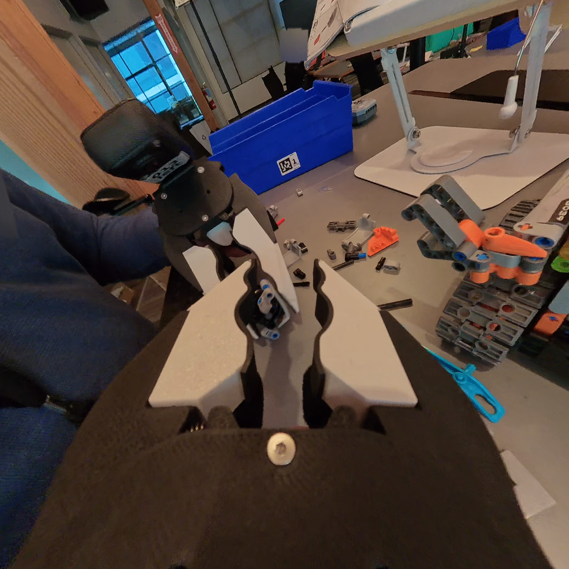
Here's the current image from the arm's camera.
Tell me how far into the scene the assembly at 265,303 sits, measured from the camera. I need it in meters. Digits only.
0.196
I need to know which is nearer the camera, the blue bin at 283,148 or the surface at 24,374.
surface at 24,374
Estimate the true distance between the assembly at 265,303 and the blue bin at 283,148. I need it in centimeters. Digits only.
36.1
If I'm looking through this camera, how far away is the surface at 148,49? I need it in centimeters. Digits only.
463.9
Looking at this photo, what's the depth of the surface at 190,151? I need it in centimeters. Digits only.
19.7
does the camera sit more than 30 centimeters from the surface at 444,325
No.
